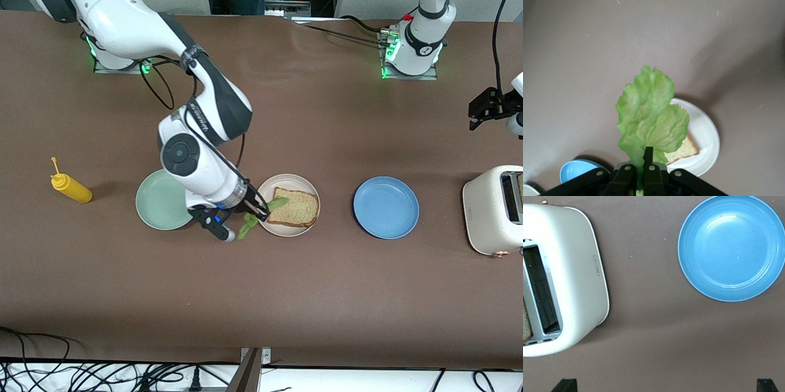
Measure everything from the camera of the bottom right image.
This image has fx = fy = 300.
1. What distance is the toaster at (572, 275) from the robot's fingertips (millimetres)? No need to be exact.
324 millimetres
